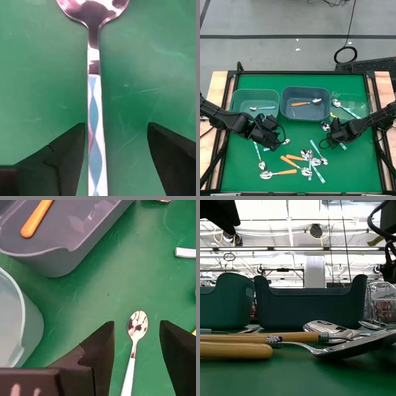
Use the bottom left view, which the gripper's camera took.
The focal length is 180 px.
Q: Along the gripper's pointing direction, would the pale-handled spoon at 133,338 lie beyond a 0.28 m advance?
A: no
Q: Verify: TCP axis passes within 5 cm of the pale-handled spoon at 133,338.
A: no
